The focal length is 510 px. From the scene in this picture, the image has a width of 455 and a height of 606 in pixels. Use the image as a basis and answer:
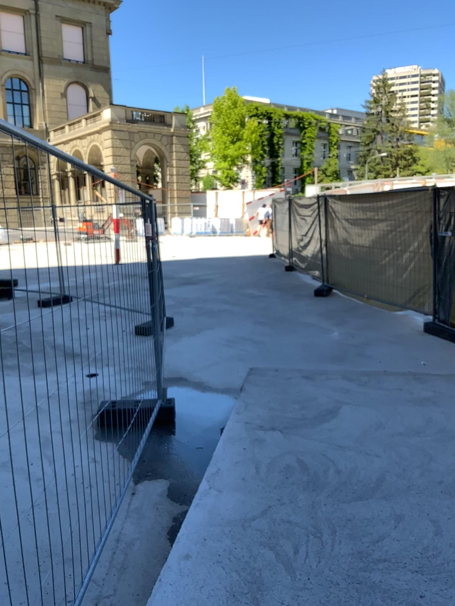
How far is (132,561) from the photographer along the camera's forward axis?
2664 mm

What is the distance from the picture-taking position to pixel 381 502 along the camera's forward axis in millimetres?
2854

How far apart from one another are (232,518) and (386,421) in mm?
1856

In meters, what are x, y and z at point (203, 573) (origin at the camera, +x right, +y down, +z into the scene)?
(-0.11, 1.21, 2.26)

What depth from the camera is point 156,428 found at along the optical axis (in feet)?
14.2

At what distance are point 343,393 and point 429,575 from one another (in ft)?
8.36

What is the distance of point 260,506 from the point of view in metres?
2.82

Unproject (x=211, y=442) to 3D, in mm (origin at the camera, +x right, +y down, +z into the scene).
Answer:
(-138, 1118, 4031)

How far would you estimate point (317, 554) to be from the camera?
2.39m

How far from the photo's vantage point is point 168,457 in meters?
3.84

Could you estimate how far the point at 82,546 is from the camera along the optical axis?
2.72 meters

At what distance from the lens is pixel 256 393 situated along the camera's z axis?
4.86 metres

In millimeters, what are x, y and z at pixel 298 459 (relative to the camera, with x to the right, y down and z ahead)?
(469, 1057, 3412)

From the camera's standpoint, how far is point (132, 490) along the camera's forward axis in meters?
3.38
